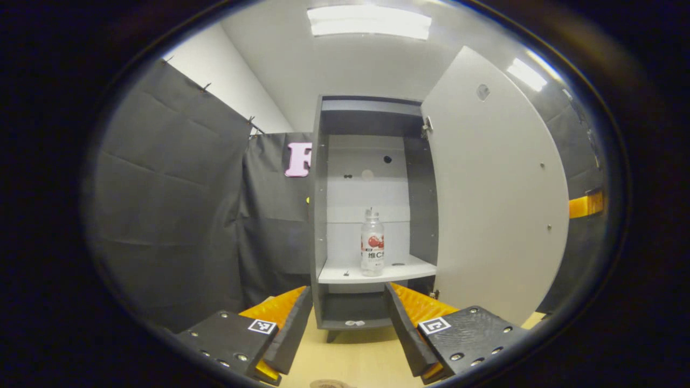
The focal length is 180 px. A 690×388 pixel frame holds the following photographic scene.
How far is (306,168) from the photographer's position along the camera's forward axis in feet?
4.323

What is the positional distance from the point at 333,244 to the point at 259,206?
2.316ft

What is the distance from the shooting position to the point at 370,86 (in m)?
2.090

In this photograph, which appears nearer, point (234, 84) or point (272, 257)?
point (272, 257)

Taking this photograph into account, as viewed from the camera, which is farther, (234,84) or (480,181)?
(234,84)

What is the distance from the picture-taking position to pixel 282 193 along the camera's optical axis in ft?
3.909

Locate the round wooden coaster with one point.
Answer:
(328, 383)

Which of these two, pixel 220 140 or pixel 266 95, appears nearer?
pixel 220 140

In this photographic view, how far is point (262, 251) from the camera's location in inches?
40.23

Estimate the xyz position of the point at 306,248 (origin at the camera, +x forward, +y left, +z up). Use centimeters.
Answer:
(106.6, 24.2, -38.2)

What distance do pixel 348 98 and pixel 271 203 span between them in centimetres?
93.5

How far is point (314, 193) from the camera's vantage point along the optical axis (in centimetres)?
44.7

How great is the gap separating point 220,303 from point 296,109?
322.1 centimetres

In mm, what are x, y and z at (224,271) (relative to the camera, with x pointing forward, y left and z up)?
(812, 760, -546)

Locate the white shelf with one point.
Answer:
(399, 271)

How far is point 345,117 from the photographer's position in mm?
583

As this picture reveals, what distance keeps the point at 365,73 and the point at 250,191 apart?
2.242m

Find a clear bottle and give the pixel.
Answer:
[371,249]

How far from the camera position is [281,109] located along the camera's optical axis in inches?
102.05

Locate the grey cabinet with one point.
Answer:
(322, 215)

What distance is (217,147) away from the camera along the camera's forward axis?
3.008 feet
